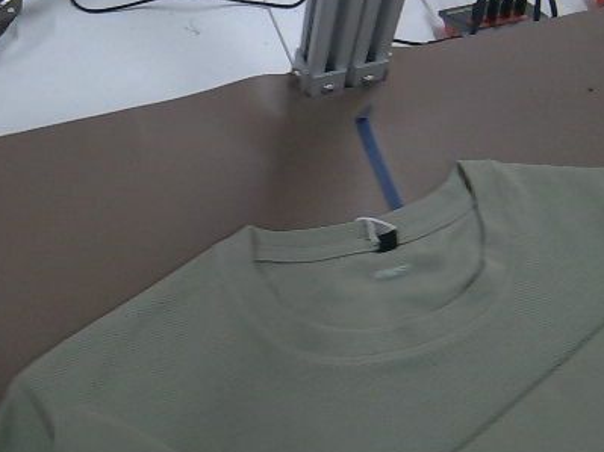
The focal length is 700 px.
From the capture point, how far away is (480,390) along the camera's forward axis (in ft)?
1.418

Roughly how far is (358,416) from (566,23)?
15.11 inches

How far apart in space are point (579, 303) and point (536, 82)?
0.189 m

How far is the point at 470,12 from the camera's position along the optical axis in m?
0.730

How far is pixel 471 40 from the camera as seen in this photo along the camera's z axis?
22.91 inches

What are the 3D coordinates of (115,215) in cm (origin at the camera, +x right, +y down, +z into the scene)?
(-12.7, -0.7, 47.2)

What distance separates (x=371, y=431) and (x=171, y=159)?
230 millimetres

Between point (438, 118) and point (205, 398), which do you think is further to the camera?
point (438, 118)

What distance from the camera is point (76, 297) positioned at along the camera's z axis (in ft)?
1.442

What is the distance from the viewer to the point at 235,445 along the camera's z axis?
402 mm

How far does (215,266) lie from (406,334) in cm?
12.9

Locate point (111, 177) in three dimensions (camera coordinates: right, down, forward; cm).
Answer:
(-13.4, -3.4, 48.7)

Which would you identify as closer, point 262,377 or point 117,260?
point 262,377

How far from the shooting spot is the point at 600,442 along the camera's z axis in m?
0.422

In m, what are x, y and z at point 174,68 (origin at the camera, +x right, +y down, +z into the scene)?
(-0.124, -0.154, 0.682)

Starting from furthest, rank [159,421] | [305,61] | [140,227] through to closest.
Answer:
[305,61]
[140,227]
[159,421]

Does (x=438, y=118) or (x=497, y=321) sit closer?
(x=497, y=321)

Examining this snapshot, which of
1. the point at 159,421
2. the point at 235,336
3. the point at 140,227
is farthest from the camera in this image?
the point at 140,227

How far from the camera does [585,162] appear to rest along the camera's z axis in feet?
1.735

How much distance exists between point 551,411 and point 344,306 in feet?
0.447

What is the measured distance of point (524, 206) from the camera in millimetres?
503

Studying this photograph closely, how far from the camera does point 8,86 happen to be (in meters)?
0.650

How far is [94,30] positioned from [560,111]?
44.5 centimetres
